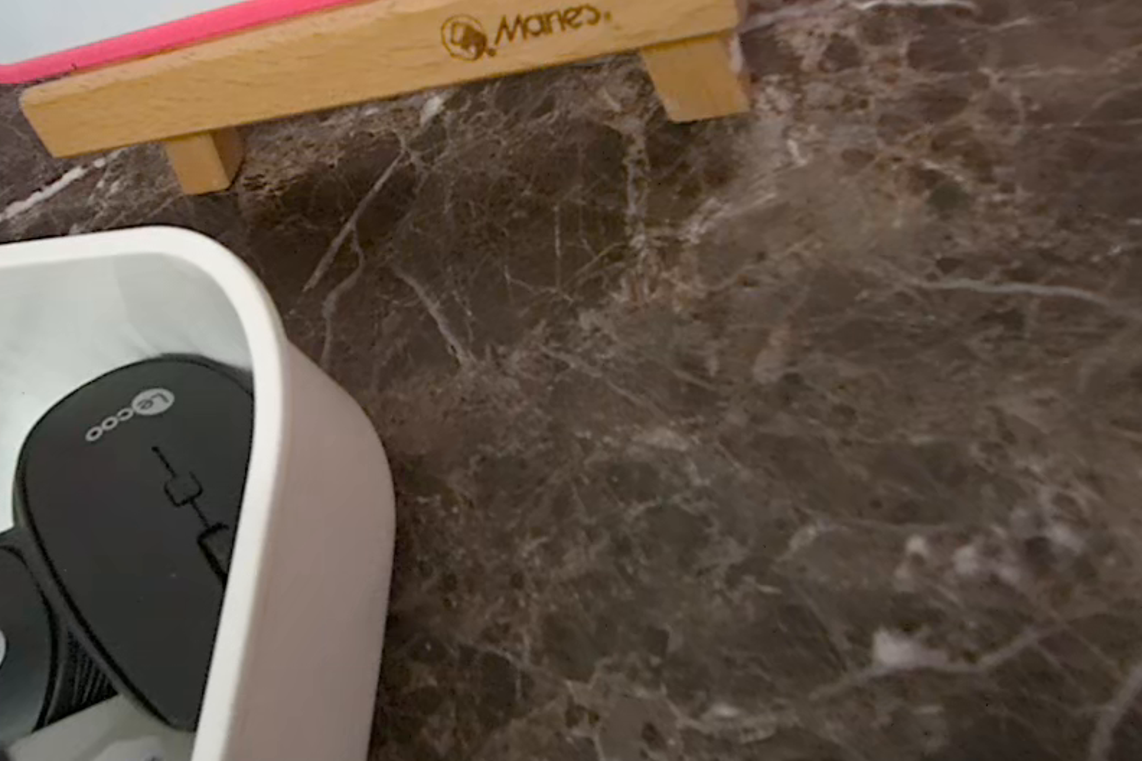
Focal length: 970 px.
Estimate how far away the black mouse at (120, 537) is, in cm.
20.0
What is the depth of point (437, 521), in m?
0.22
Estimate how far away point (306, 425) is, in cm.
17.5
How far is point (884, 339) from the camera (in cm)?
19.3
